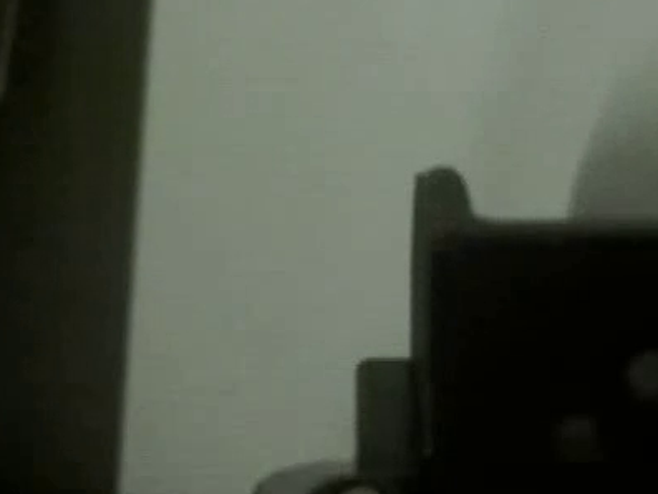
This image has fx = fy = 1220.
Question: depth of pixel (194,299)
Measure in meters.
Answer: 0.230 meters

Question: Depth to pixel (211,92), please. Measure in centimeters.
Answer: 20.7 centimeters

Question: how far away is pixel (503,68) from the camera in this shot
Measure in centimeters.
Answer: 20.0 centimeters

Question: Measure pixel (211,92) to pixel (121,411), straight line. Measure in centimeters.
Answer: 7.5 centimeters

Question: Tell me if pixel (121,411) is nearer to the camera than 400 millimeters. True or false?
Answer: true

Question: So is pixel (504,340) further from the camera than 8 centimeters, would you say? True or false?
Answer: true

